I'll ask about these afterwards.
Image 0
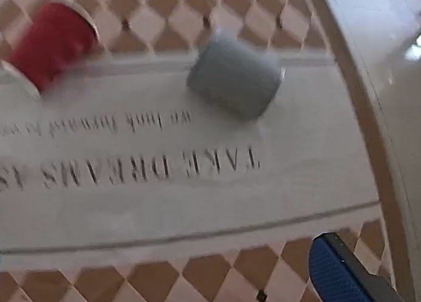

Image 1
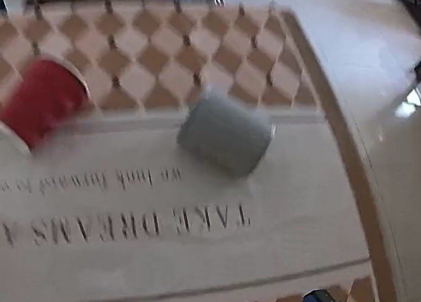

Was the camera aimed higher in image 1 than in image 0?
yes

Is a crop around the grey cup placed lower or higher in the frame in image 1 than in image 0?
lower

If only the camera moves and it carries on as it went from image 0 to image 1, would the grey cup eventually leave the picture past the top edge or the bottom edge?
the bottom edge

